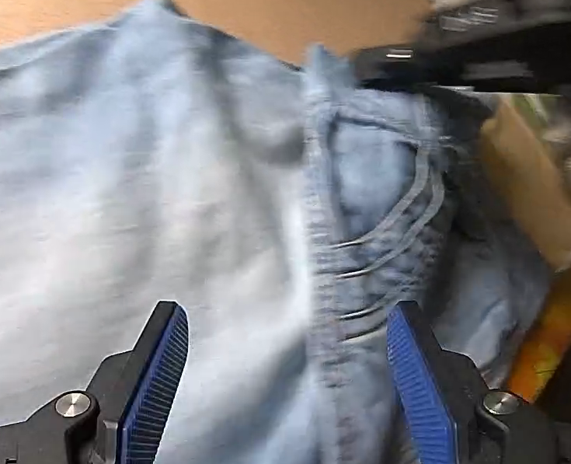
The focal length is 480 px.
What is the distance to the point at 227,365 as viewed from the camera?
0.517ft

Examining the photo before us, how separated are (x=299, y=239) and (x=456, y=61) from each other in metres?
0.097

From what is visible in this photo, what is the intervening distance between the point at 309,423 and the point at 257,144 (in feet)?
0.381

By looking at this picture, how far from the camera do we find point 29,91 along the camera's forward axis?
0.561ft

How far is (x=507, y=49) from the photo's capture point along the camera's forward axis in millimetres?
160

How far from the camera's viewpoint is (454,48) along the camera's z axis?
16.9 cm

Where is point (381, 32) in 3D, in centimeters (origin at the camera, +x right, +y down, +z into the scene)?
(9.1, -18.7, 41.6)

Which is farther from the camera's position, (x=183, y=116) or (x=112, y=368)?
(x=183, y=116)

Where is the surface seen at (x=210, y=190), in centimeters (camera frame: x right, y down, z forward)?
(-2.9, -1.6, 18.5)

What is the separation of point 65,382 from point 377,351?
0.368ft

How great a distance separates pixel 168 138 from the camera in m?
0.187

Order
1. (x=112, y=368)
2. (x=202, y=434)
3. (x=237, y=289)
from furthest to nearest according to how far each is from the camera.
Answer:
(x=237, y=289), (x=202, y=434), (x=112, y=368)

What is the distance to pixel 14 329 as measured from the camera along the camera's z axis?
5.17 inches

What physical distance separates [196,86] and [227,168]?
3.8 cm

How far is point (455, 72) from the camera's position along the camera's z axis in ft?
0.601

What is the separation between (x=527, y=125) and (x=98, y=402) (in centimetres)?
54.4

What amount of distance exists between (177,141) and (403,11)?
0.402 m

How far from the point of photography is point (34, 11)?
211mm

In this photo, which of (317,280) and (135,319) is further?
(317,280)

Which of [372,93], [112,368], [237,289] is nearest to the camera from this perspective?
[112,368]

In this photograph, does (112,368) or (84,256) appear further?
(84,256)

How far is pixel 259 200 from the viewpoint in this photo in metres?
0.193

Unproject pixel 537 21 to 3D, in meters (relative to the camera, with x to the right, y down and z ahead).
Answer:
(0.091, -0.073, 0.142)
